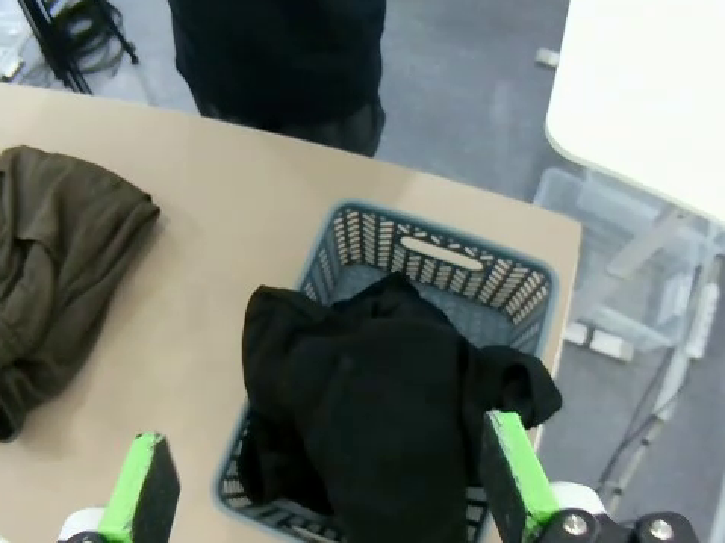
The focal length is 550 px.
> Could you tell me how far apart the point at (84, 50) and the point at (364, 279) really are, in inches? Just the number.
77.3
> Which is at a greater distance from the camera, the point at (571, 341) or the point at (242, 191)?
point at (571, 341)
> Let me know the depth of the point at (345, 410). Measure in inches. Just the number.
14.5
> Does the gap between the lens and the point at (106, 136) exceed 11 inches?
Yep
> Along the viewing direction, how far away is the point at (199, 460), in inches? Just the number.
21.3
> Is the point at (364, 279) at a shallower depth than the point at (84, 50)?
Yep
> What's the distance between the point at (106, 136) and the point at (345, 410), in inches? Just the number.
21.9
